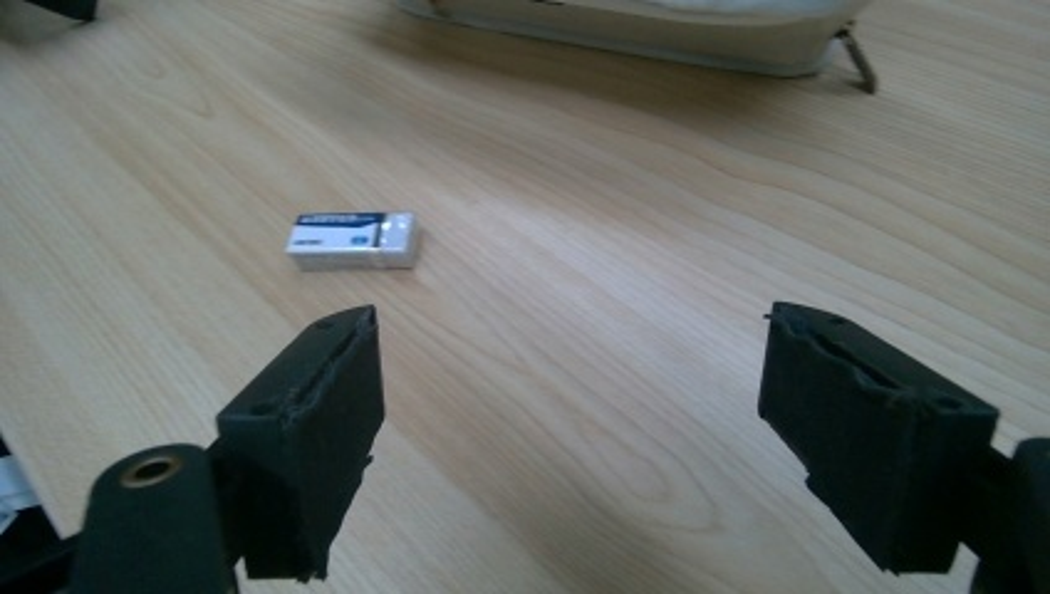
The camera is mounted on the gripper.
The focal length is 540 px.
In this image, the depth of the white eraser @ [340, 241] is roughly 18.4 cm.
A gripper closing on the white eraser @ [340, 241] needs an opening of about 1.9 cm.
The maximum extent of the white eraser @ [340, 241] is roughly 4.5 cm.
